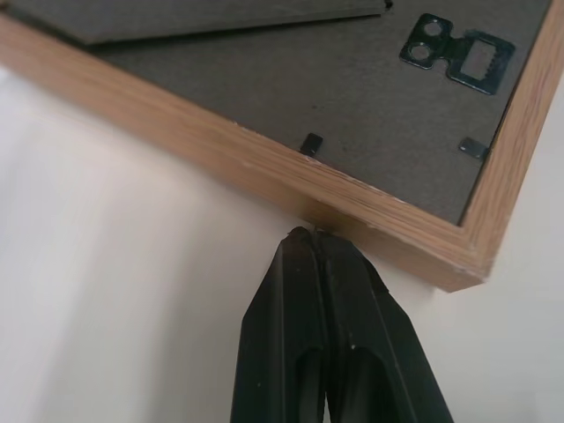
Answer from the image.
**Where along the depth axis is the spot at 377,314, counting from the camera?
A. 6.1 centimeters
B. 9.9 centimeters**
A

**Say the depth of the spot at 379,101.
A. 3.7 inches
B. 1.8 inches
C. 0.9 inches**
A

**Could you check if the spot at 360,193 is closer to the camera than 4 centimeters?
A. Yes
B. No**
B

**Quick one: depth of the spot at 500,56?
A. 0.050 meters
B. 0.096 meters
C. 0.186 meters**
B

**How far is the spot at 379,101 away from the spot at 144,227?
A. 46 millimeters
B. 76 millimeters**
B

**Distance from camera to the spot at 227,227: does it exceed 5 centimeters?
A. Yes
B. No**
A

